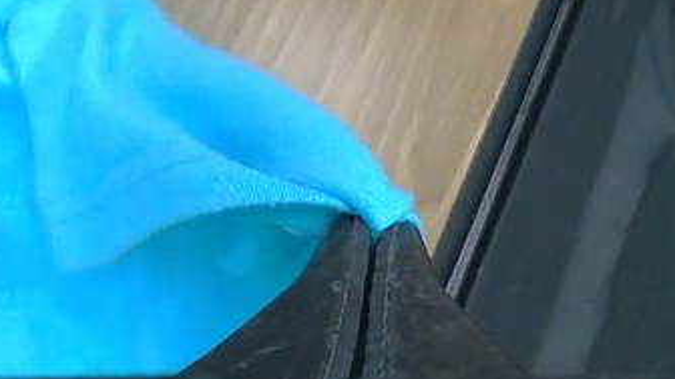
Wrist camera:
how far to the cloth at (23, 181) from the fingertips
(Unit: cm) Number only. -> 14.0
